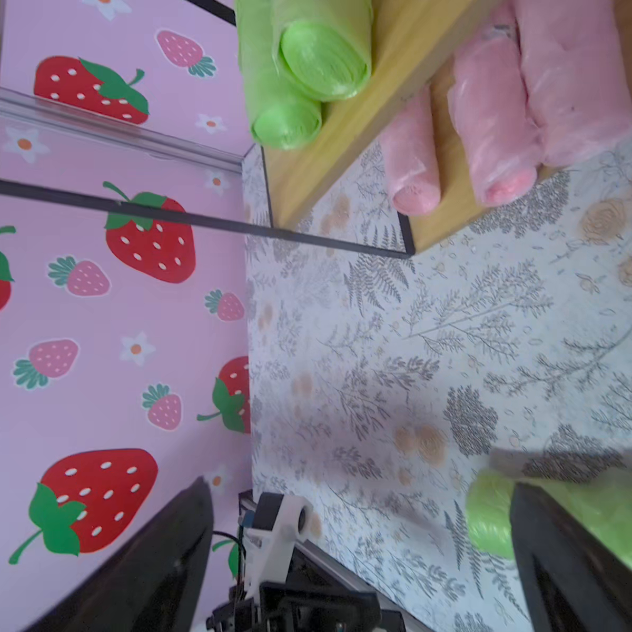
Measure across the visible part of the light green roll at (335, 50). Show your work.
Real size ~ 4.8 cm
Edge pixels: (273, 50), (371, 50)
Apparent size = 371 - 273 = 98 px
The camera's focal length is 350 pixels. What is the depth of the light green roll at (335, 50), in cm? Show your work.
Distance = focal length * real size / apparent size = 350 * 4.8 / 98 = 17.1 cm
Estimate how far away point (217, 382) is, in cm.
79.6
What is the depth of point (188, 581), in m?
0.088
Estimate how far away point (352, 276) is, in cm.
49.3
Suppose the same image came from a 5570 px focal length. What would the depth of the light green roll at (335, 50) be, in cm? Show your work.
Distance = focal length * real size / apparent size = 5570 * 4.8 / 98 = 272.8 cm
